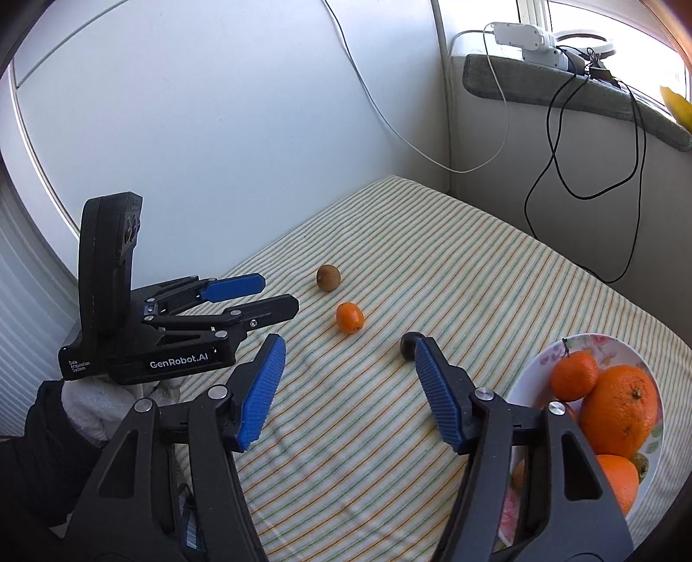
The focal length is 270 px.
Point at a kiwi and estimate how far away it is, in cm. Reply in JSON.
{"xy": [328, 278], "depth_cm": 27.2}
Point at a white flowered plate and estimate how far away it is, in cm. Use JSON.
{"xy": [536, 368], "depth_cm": 14.4}
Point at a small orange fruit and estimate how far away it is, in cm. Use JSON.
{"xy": [349, 317], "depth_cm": 22.9}
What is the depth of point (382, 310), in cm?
24.9
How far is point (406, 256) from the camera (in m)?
0.288
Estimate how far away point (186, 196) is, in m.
0.259
